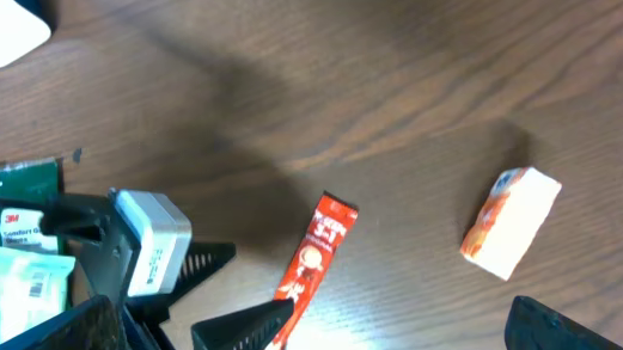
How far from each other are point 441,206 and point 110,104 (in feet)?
1.072

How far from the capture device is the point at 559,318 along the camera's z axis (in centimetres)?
7.8

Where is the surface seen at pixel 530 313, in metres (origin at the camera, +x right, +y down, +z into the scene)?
(0.048, 0.030, 0.083)

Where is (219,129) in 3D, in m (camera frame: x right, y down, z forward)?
(-0.085, -0.042, 0.359)

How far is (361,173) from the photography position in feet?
1.087

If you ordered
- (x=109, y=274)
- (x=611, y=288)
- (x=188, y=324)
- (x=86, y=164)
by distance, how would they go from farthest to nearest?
1. (x=86, y=164)
2. (x=188, y=324)
3. (x=611, y=288)
4. (x=109, y=274)

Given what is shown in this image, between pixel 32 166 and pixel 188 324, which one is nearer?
pixel 188 324

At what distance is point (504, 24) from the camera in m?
0.317

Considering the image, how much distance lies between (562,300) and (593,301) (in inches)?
0.84

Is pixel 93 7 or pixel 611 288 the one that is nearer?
pixel 611 288

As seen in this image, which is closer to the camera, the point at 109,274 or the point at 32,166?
the point at 109,274

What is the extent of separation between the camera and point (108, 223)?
7.46 inches

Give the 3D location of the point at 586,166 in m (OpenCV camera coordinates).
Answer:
(0.211, -0.006, 0.299)

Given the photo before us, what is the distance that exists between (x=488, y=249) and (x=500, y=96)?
13.0 cm

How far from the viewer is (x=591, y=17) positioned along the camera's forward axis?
1.001 feet

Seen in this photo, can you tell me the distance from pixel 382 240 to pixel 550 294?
0.134m

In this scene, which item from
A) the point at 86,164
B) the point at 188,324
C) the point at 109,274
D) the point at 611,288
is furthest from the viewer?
the point at 86,164

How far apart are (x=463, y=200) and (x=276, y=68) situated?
0.196 meters

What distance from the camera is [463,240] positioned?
0.311 meters

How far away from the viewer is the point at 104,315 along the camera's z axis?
0.089 meters

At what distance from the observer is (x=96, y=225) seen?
0.654 ft

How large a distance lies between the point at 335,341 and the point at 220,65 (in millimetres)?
268

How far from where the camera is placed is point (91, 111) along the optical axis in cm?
38.7
